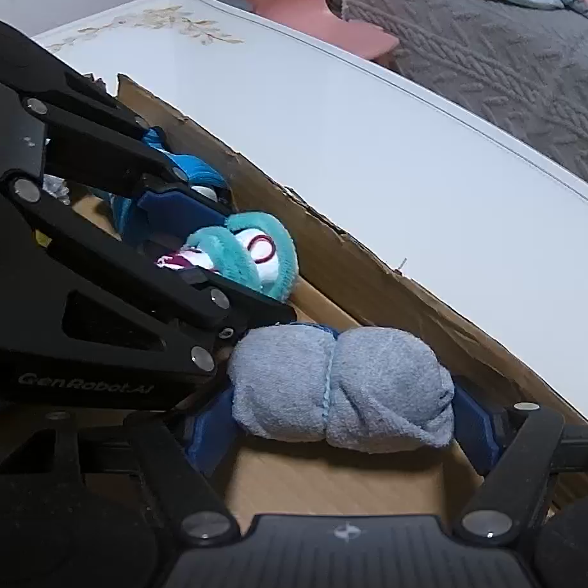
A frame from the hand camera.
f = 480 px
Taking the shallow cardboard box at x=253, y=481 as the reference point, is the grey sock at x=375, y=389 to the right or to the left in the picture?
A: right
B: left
A: right
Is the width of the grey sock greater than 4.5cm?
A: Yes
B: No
B: No
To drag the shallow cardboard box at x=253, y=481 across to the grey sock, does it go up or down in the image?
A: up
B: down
A: up
